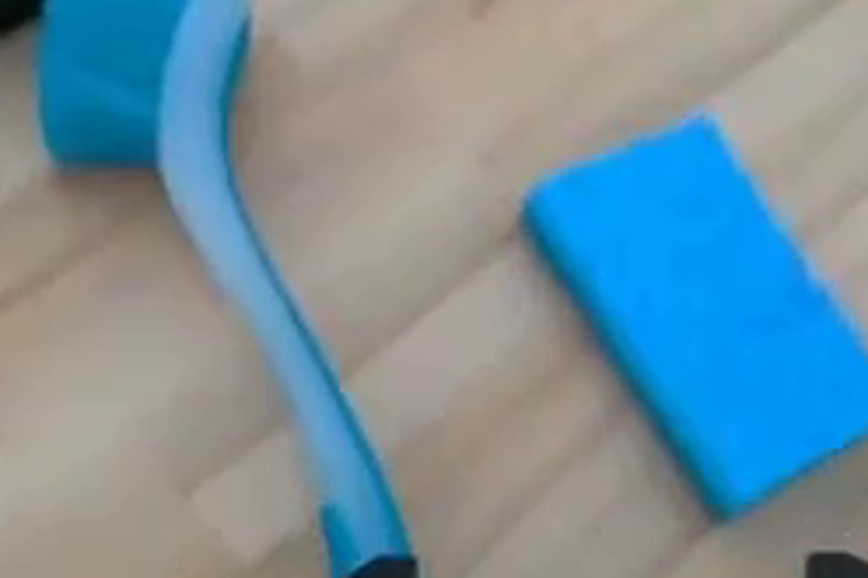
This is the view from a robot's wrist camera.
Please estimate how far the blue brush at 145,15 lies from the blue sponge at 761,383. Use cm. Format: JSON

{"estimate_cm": 18.4}

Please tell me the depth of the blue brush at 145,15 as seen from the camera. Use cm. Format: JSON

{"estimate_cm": 28.3}

